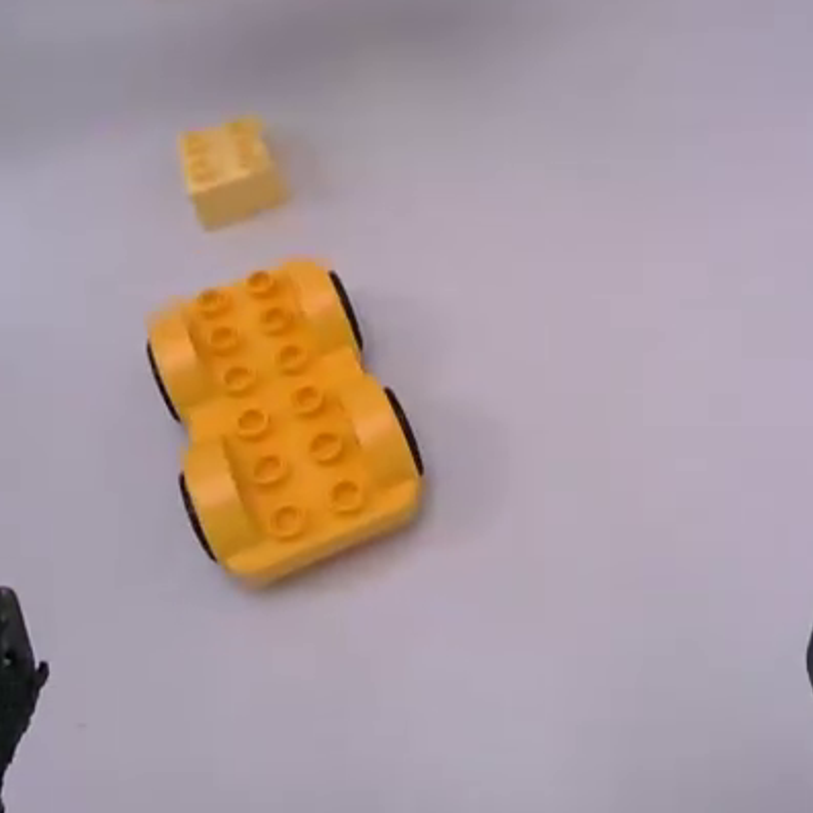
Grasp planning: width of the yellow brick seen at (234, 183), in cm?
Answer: I'd say 3.2 centimetres.
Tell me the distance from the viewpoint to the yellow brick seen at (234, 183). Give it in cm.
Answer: 28.8 centimetres or so.
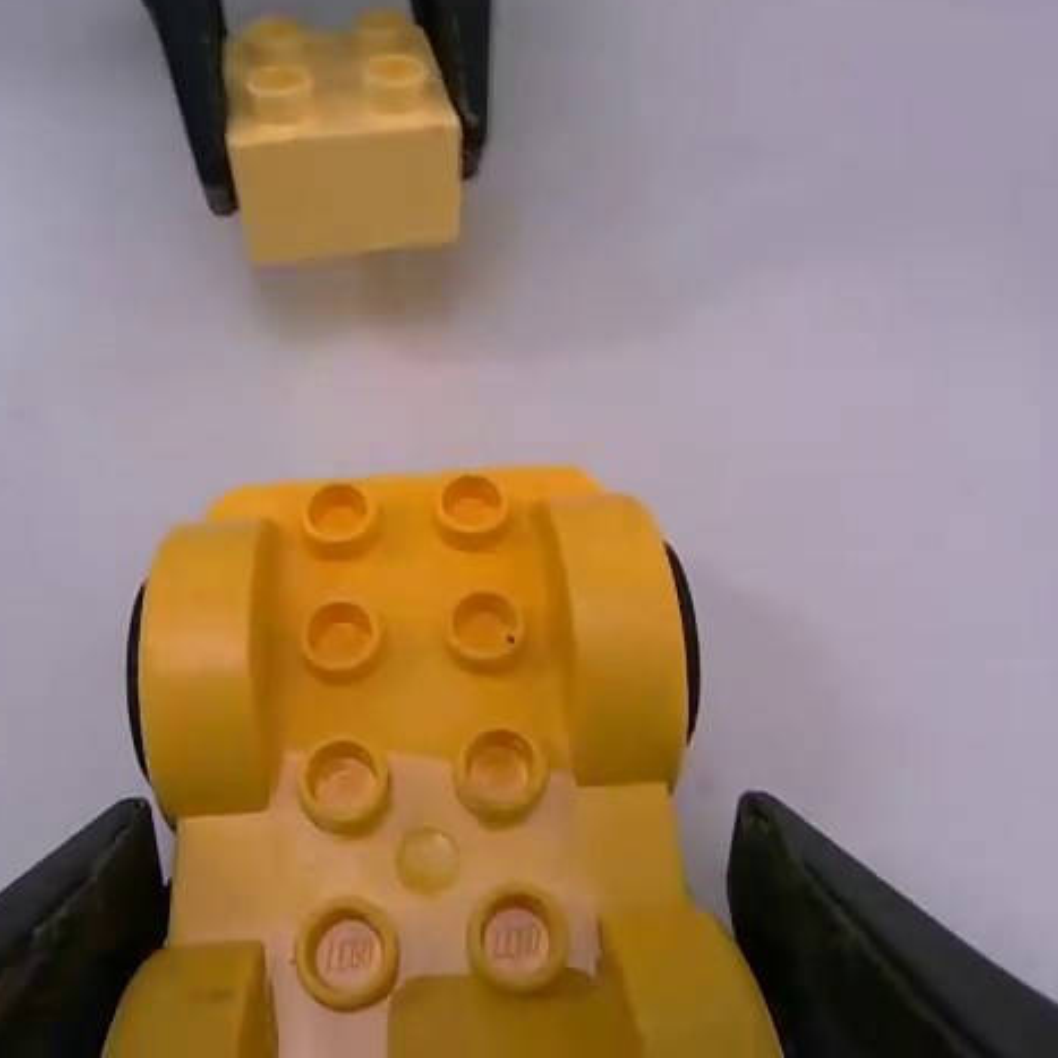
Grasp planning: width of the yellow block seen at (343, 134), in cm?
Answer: I'd say 3.2 centimetres.
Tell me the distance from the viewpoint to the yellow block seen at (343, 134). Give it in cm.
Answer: 12.3 centimetres or so.
